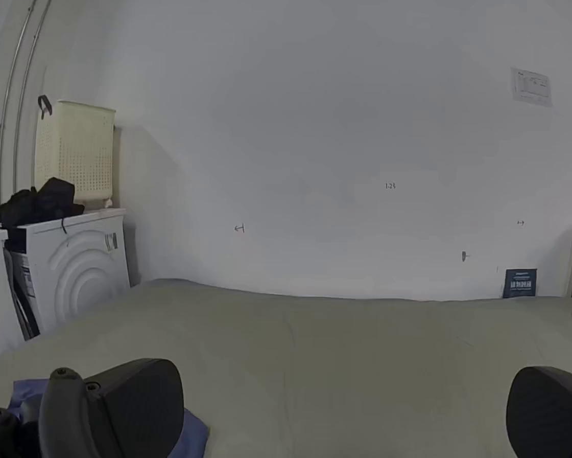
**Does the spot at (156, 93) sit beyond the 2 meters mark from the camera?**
No.

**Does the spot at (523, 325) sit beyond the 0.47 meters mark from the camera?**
Yes.

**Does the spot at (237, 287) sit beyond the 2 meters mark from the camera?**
No.

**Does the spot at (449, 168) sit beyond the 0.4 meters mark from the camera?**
Yes.

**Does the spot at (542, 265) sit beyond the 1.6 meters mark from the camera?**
No.

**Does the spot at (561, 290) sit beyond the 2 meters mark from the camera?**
No.

